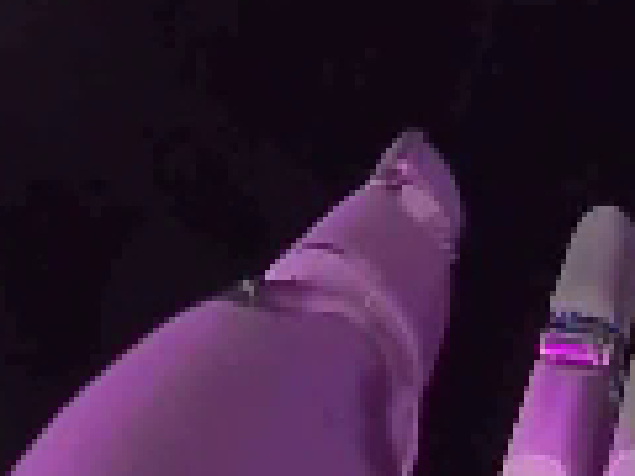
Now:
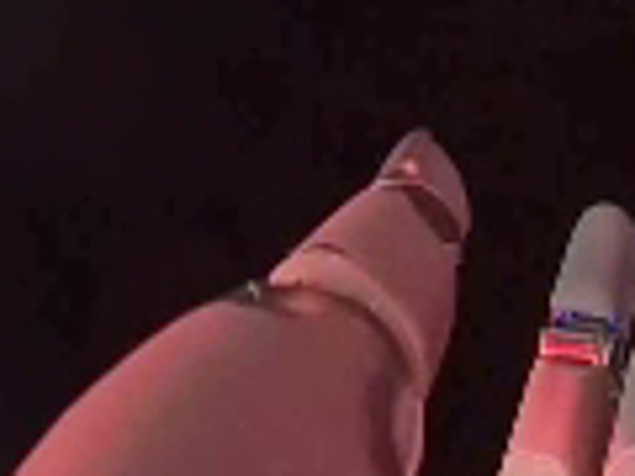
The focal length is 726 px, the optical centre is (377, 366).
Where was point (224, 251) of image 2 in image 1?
[219, 244]
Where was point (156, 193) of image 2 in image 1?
[157, 171]
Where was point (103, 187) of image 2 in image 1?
[104, 164]
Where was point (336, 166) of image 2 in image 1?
[336, 149]
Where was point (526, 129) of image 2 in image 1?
[525, 117]
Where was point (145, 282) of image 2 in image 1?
[145, 260]
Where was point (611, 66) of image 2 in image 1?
[611, 56]
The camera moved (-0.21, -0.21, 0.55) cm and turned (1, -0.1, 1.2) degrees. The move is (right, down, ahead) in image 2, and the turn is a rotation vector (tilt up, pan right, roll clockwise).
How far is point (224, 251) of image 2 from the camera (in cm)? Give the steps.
In image 1: (219, 244)
Lens distortion: too large to triangulate
Depth ≈ 66.8 cm
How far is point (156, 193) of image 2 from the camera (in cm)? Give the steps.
In image 1: (157, 171)
Lens distortion: too large to triangulate
Depth ≈ 70.0 cm
